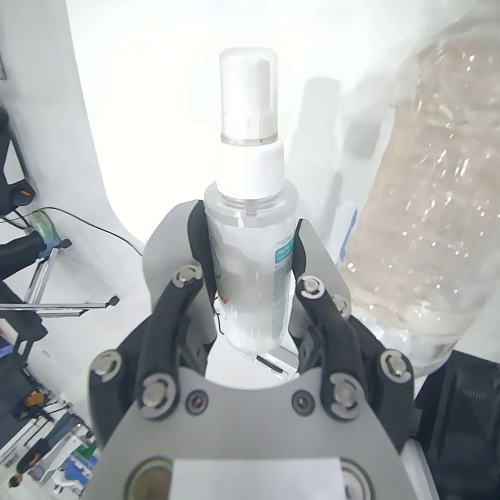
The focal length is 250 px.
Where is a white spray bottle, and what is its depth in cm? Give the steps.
Position in the image: (252, 203)
Edges: (204, 197), (297, 203)
Apparent span = √((297 - 204)² + (203 - 197)²) = 93 px
True span ≈ 3.9 cm
Distance from the camera = focal length × true span / apparent span = 250 × 3.9 / 93 = 10.5 cm
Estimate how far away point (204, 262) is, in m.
0.110
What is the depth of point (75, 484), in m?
3.895
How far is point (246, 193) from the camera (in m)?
0.096
